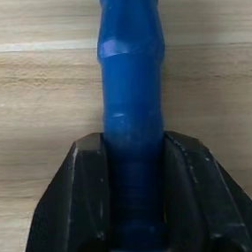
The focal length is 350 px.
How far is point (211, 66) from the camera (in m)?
0.12
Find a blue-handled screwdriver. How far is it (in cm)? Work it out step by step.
Pixel: (131, 122)
Opposite edges: (105, 140), (162, 140)
Size in the image = 162 - 105 = 57 px
True size: about 1.5 cm
Depth = focal length * true size / size in the image = 350 * 1.5 / 57 = 9.2 cm
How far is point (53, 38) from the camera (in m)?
0.13
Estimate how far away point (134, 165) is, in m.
0.09
